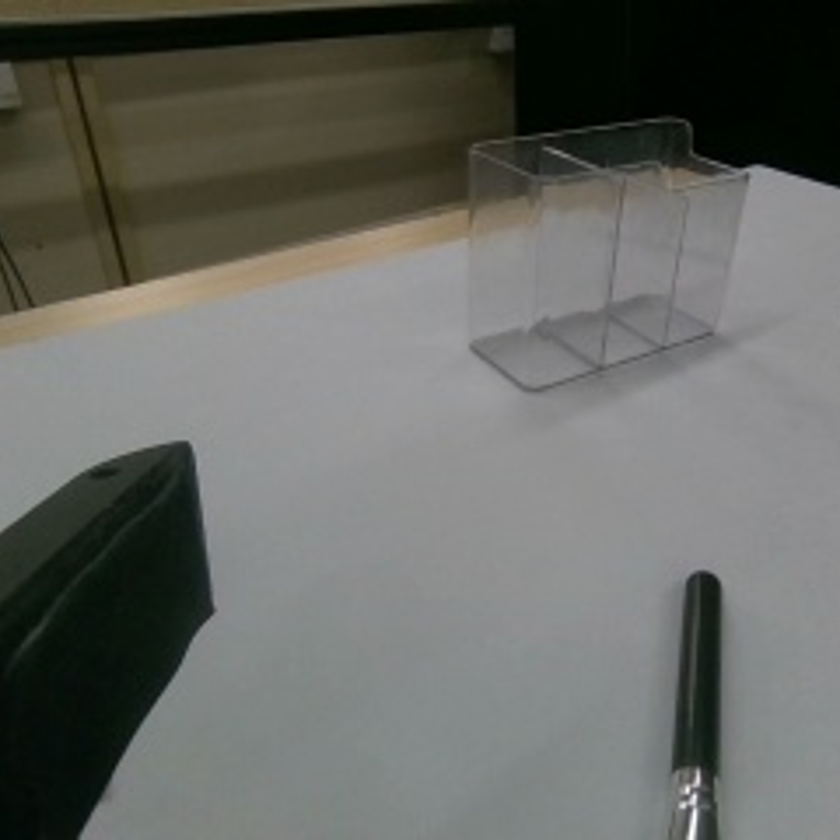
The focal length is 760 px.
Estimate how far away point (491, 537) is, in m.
0.27
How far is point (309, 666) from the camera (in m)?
0.22
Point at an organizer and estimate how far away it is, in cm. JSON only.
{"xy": [603, 211], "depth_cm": 32.2}
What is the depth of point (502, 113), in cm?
181.0
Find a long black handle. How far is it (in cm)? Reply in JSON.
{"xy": [698, 715], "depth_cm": 20.0}
